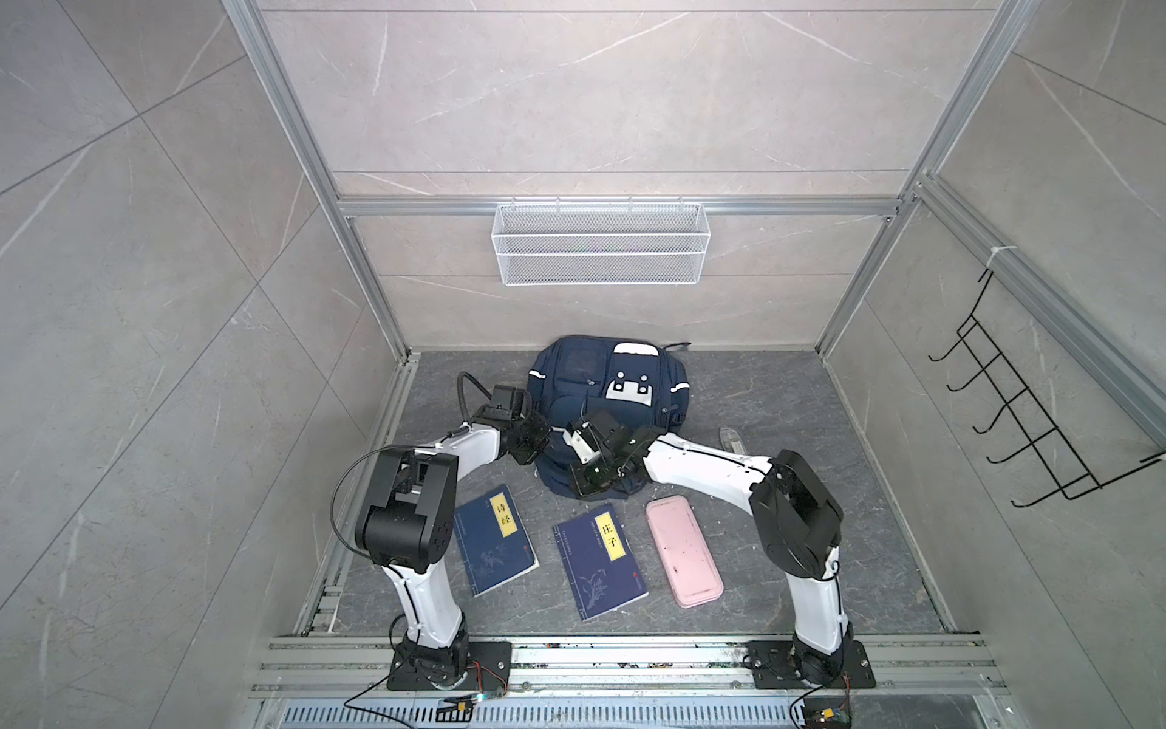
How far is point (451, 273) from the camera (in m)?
1.079
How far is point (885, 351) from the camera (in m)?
1.030
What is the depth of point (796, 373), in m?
1.187
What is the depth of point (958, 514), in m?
0.836
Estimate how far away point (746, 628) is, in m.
0.793
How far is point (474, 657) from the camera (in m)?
0.759
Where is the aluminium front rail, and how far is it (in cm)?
(507, 678), 73.8 cm
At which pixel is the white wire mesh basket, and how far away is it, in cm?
(604, 249), 90.1 cm
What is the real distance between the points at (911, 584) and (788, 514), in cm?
56.2
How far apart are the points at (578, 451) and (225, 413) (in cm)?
56.2
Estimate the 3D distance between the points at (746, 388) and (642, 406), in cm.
30.3
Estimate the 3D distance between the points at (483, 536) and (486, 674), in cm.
23.9
